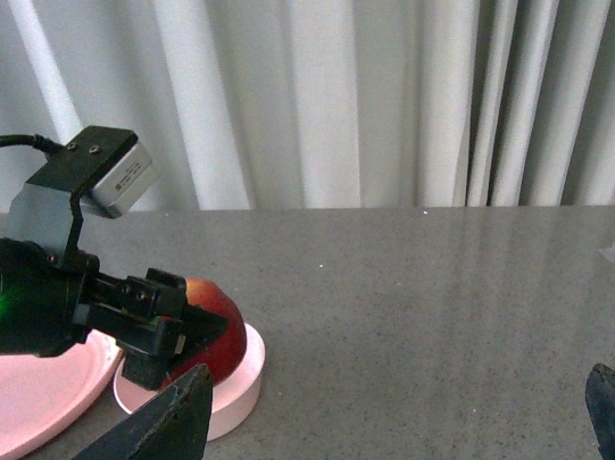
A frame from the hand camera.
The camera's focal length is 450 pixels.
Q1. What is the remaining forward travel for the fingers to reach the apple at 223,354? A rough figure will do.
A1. 180 mm

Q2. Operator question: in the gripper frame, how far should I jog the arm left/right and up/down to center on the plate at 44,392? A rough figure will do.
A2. 293 mm to the left / 223 mm down

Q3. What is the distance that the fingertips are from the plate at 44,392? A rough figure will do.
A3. 429 mm

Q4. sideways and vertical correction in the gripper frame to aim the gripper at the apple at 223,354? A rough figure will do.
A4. 110 mm to the left / 145 mm down

